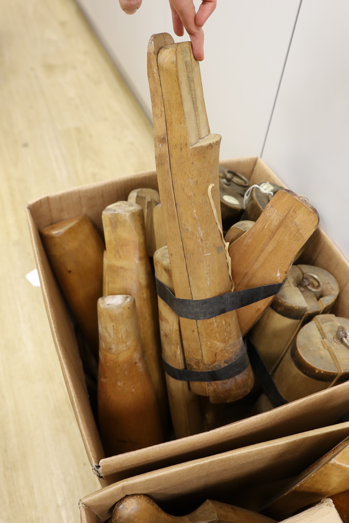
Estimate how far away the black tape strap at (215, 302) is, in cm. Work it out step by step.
Edges: (156, 283), (282, 286)
True span ≈ 17.8 cm
Span in pixels = √((282 − 156)² + (286 − 283)²) = 126 px
Focal length ≈ 390 px
Distance = focal length × true span ÷ span in pixels = 390 × 17.8 ÷ 126 = 55.1 cm
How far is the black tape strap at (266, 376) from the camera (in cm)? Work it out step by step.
Edges: (246, 337), (286, 403)
True span ≈ 13.3 cm
Span in pixels = √((286 − 246)² + (403 − 337)²) = 77 px
Distance = focal length × true span ÷ span in pixels = 390 × 13.3 ÷ 77 = 67.4 cm
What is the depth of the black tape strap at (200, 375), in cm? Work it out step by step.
Edges: (165, 372), (249, 361)
True span ≈ 12.8 cm
Span in pixels = √((249 − 165)² + (372 − 361)²) = 85 px
Distance = focal length × true span ÷ span in pixels = 390 × 12.8 ÷ 85 = 58.7 cm
